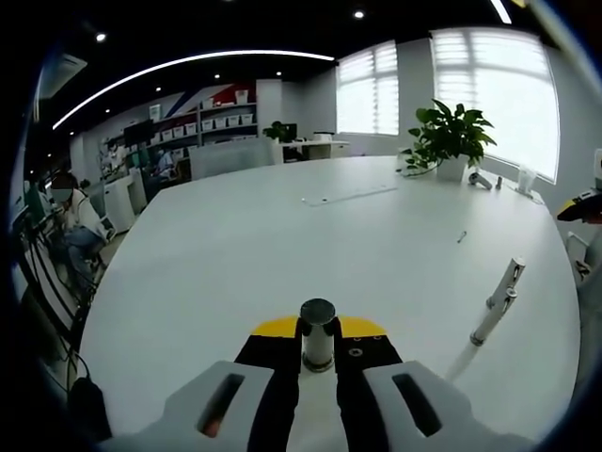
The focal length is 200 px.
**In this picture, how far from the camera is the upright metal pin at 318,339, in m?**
Approximately 0.107 m

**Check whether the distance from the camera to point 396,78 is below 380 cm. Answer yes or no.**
Yes

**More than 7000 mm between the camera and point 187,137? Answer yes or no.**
No

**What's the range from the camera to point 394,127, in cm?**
Approximately 272.3 cm

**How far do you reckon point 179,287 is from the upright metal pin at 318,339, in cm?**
Approximately 19.2 cm

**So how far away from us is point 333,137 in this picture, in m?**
Approximately 4.119 m

